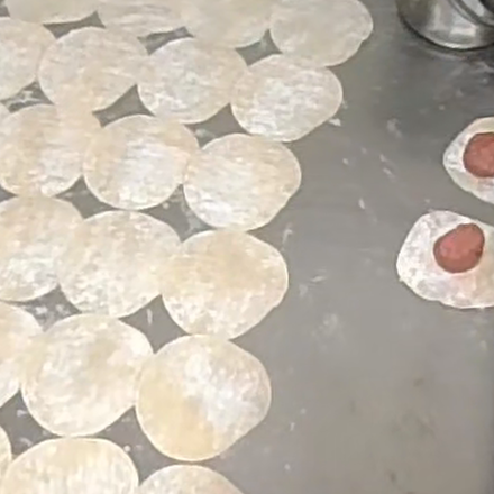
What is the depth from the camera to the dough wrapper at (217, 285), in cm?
60.7
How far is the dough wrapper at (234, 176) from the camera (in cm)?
65.0
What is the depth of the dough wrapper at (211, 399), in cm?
56.7
